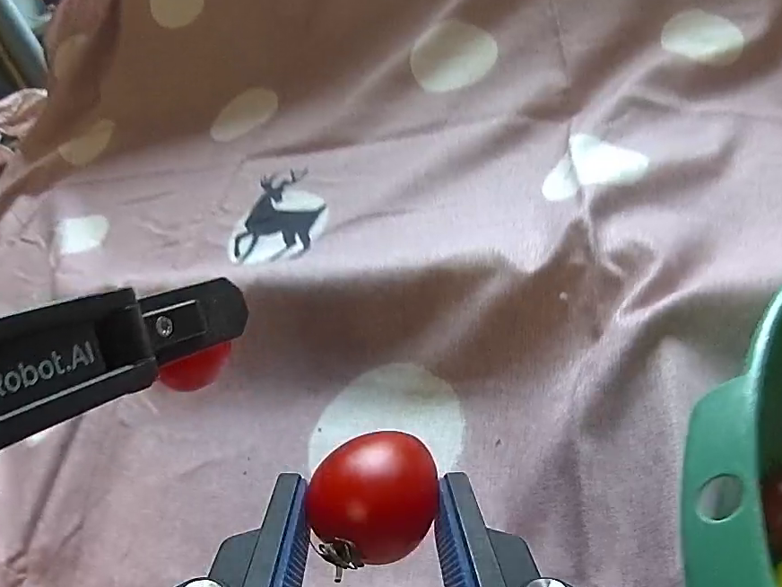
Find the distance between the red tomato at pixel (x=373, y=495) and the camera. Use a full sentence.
The red tomato at pixel (x=373, y=495) sits 11.0 cm from the camera.
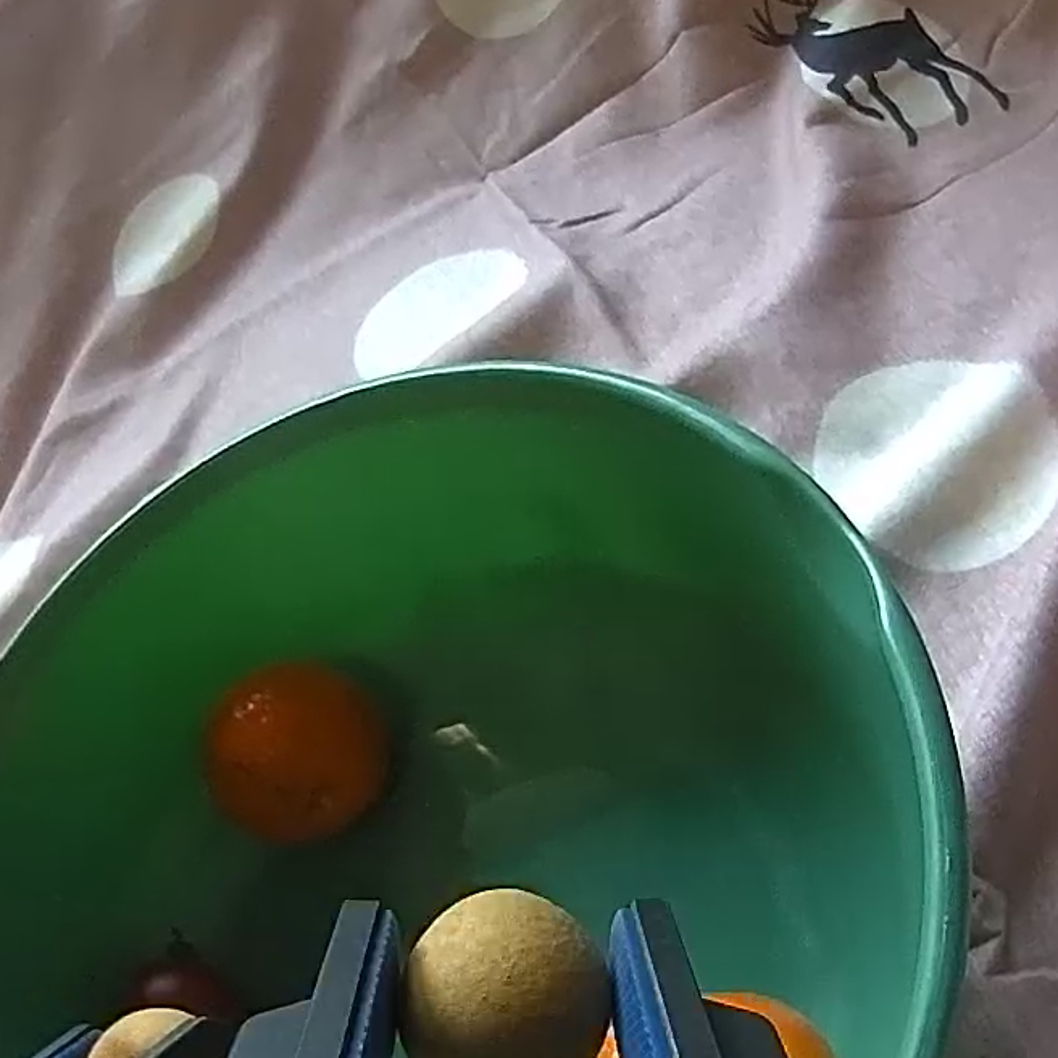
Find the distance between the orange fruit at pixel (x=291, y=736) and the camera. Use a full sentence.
The orange fruit at pixel (x=291, y=736) sits 21.5 cm from the camera.
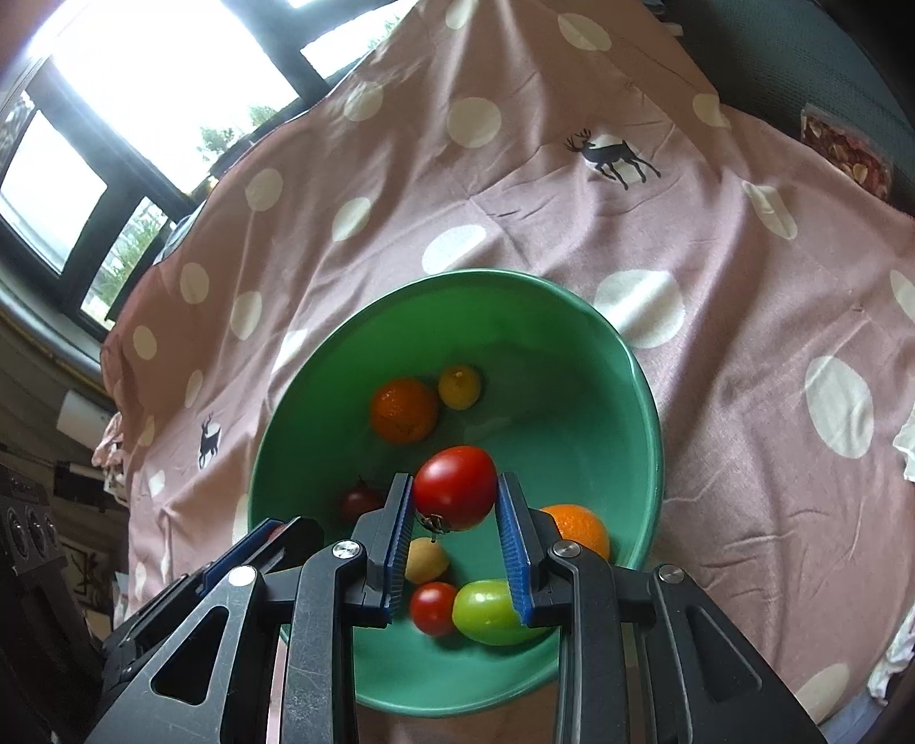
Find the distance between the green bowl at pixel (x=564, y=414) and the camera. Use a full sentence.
The green bowl at pixel (x=564, y=414) sits 18.7 cm from the camera.
